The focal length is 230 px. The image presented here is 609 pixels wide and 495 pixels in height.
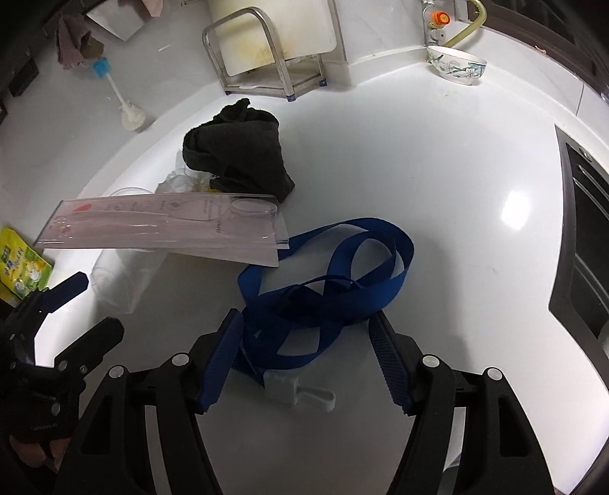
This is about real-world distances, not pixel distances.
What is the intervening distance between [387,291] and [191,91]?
0.506m

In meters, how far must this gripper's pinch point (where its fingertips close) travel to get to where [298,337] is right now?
0.010

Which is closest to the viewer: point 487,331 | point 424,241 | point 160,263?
point 487,331

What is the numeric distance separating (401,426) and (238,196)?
180mm

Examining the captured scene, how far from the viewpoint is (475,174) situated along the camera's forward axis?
16.0 cm

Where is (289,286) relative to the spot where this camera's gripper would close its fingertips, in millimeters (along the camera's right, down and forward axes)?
(-11, -20, 14)

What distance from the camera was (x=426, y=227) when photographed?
147 millimetres

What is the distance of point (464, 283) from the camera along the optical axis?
122mm

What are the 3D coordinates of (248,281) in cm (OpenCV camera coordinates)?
(-3.5, 1.4, 14.3)

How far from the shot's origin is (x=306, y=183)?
19.0cm

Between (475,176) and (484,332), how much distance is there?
13.8cm

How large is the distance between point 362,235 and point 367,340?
2.66 inches

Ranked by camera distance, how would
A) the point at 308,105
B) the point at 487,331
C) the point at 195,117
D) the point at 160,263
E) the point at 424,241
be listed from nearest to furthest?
the point at 487,331 < the point at 424,241 < the point at 160,263 < the point at 308,105 < the point at 195,117

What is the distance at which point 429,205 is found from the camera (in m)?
0.155

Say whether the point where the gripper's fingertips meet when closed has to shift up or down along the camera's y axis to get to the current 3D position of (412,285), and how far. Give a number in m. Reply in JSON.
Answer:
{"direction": "up", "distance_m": 0.021}

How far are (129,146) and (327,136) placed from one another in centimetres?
39.1

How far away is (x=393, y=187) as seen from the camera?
0.557 feet

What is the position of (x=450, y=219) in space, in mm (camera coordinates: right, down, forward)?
(106, -29, 145)

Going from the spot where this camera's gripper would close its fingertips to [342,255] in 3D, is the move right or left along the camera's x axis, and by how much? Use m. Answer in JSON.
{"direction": "right", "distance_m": 0.022}

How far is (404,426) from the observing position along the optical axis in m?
0.093

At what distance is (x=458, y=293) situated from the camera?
0.121 meters

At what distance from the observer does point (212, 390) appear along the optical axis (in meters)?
0.071

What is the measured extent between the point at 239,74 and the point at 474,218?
1.611 feet

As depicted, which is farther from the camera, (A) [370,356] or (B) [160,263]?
(B) [160,263]

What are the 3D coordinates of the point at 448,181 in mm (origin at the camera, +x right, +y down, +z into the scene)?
(119, -65, 162)

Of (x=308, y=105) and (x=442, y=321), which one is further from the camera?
(x=308, y=105)
